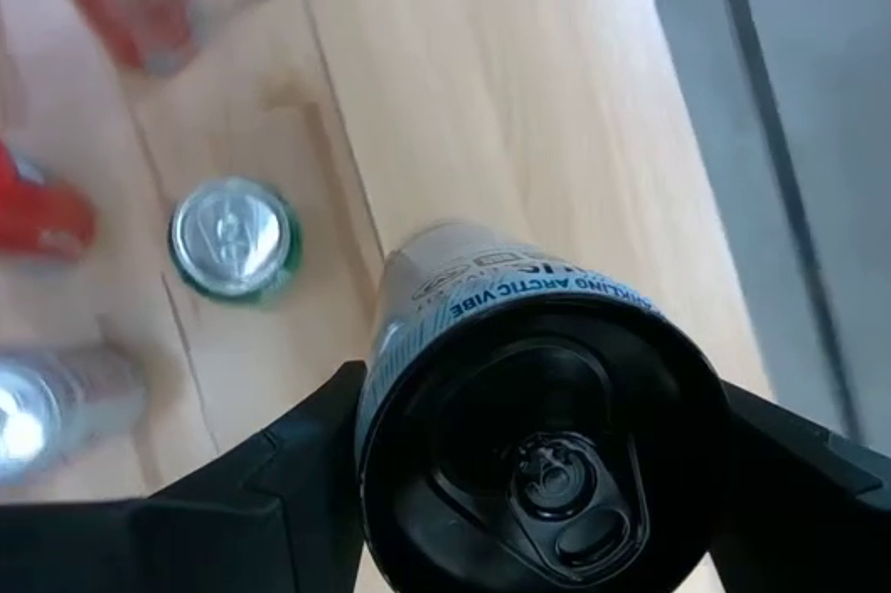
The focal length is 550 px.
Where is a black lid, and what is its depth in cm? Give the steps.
Location: (546, 454)
Opposite edges: (364, 450), (726, 450)
Size in the image = 726 − 364 = 362 px
Actual size ≈ 5.5 cm
Depth = focal length × actual size / size in the image = 550 × 5.5 / 362 = 8.4 cm
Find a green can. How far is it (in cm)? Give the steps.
Location: (234, 228)
Opposite edges: (234, 177), (234, 302)
Size in the image = 302 − 177 = 125 px
Actual size ≈ 6.2 cm
Depth = focal length × actual size / size in the image = 550 × 6.2 / 125 = 27.3 cm
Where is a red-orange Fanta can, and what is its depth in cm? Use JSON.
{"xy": [22, 213], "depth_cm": 27.3}
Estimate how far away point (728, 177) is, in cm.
154.8
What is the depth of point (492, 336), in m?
0.075
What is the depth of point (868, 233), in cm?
168.5
